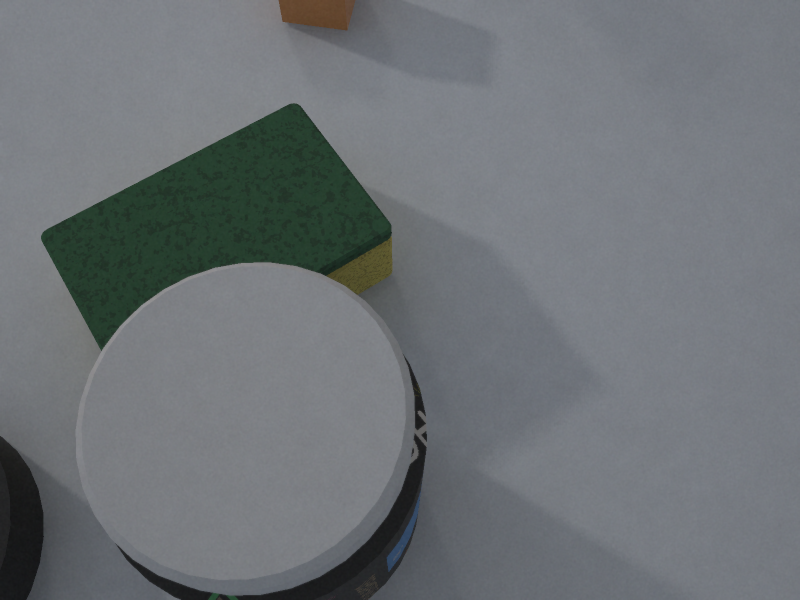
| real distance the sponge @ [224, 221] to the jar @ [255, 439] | 4.7in. |
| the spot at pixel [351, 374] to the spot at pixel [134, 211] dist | 5.3in. |
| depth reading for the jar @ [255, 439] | 6.4in. |
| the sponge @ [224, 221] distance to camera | 10.4in. |
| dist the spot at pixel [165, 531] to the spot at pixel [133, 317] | 1.9in. |
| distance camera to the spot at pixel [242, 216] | 10.4in. |
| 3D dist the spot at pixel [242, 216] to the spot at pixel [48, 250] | 2.6in. |
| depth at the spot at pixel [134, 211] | 10.4in. |
